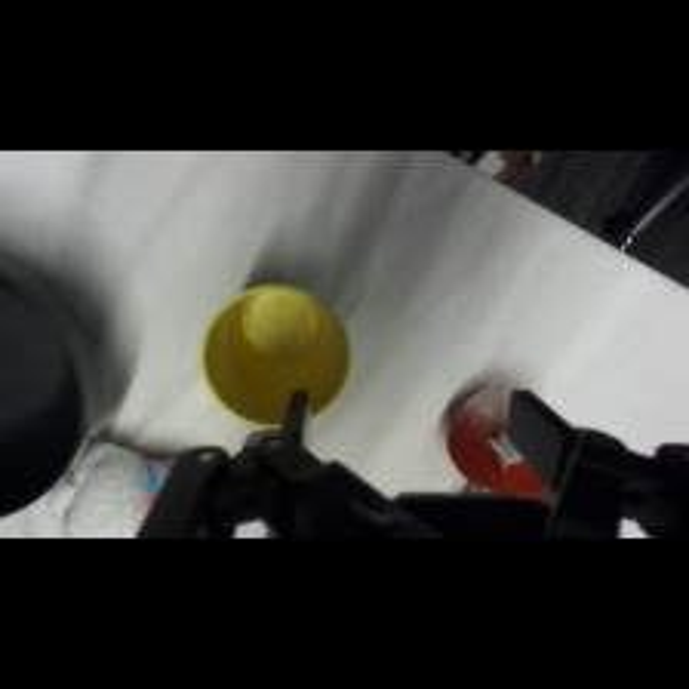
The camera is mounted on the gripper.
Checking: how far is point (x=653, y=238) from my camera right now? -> 120.6 cm.
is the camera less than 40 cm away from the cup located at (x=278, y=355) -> Yes.
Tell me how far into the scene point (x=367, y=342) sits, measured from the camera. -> 28.5 cm.
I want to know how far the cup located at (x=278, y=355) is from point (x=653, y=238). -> 145.0 cm.
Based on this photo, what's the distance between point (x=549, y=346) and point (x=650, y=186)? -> 127.0 cm.
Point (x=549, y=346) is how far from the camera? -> 30.9 cm.
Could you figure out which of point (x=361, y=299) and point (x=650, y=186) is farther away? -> Point (x=650, y=186).
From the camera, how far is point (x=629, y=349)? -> 32.0 cm.
